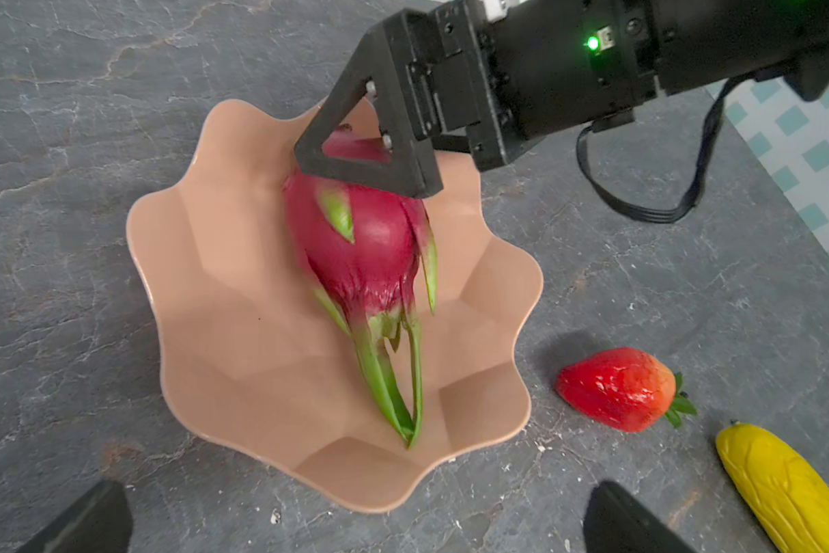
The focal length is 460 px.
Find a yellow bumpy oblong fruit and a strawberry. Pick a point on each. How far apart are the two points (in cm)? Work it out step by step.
Yellow bumpy oblong fruit: at (789, 497), depth ≈ 32.3 cm
Strawberry: at (621, 386), depth ≈ 31.1 cm
Gap in the image plane ≈ 14.8 cm
Depth gap = 32.3 - 31.1 = 1.2 cm
Straight-line distance = √(gap in the image plane² + depth gap²) = √(14.8² + 1.2²) = 14.8 cm
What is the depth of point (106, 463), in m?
0.241
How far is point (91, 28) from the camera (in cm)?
38.3
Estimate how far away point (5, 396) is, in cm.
24.2
